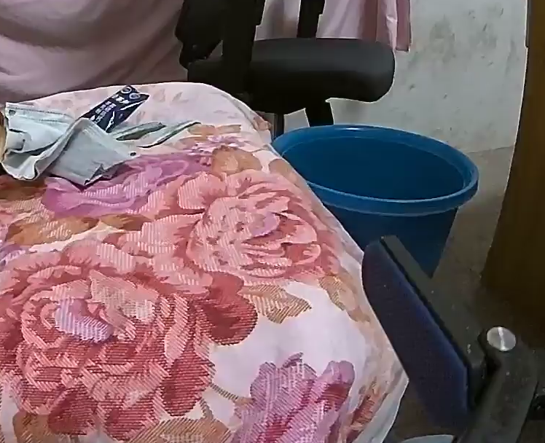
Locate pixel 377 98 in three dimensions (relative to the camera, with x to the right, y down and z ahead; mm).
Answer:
(205, -221, 818)

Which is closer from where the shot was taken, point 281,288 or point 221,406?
point 221,406

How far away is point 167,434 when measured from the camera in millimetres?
178

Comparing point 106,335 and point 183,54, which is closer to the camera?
point 106,335

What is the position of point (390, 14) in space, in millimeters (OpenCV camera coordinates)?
(399, -612, 1267)

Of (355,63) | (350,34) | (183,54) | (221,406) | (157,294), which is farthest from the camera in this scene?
(350,34)

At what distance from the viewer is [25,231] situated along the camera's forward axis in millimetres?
263

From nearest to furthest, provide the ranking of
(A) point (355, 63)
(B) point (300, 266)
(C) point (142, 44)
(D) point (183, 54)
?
(B) point (300, 266)
(A) point (355, 63)
(D) point (183, 54)
(C) point (142, 44)

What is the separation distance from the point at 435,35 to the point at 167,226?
1557 millimetres

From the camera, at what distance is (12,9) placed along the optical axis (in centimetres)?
98.4

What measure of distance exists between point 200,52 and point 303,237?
92.3 cm

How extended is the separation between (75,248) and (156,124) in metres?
0.238

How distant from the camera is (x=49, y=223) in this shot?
270 millimetres

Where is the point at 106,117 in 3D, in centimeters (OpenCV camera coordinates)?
(-17.0, -10.5, 43.0)

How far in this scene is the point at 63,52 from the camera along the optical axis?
110.9cm

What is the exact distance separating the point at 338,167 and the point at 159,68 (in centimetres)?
79.1

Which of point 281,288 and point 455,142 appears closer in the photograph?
point 281,288

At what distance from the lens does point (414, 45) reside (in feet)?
4.924

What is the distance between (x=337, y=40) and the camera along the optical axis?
3.588ft

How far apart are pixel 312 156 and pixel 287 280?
40.8 cm

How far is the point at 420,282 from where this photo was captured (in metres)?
0.092

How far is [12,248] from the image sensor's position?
248 millimetres

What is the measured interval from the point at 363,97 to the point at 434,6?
954 mm
